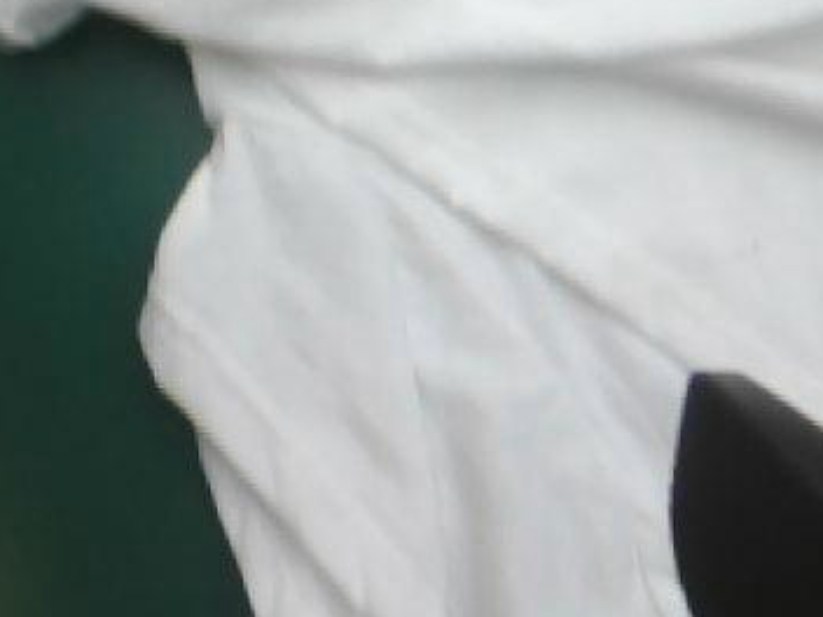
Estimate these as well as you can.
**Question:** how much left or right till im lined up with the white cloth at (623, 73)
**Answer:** right: 0.090 m

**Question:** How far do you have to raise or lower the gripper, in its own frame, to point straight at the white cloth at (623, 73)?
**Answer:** down: 0.024 m

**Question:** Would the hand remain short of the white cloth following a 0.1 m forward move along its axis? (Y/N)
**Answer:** Y

